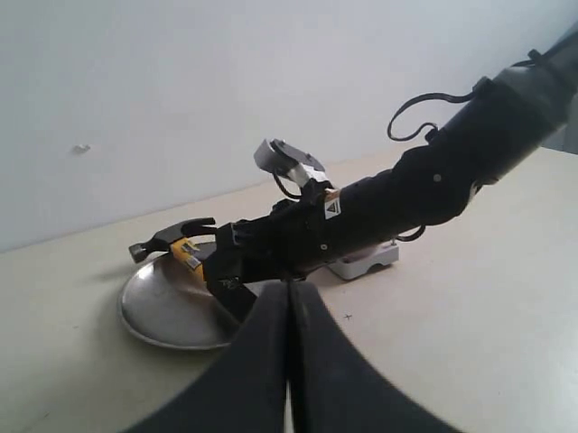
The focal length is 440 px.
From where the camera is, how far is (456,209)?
32.3cm

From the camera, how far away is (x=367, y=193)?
0.355 m

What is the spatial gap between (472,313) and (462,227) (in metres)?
0.202

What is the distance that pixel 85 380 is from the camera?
39.7 centimetres

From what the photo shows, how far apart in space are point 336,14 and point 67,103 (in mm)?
464

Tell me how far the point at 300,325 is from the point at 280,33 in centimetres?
71.3

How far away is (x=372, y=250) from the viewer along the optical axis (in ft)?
1.734

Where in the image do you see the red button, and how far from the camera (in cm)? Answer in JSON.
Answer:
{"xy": [369, 260], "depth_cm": 52.8}

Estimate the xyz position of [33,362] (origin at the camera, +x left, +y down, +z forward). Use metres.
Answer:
(0.237, 0.155, 0.421)

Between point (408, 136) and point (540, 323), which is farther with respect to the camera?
point (408, 136)

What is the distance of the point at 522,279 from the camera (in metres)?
0.514

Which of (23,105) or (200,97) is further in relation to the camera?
(200,97)

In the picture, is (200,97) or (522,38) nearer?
(200,97)

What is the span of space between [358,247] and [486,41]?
85.4 cm

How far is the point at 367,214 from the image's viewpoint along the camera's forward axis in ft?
1.159

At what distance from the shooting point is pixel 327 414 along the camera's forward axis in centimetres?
6.2

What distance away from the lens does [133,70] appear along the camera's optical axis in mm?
639

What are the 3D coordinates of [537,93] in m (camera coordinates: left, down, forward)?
(-0.163, -0.067, 0.293)
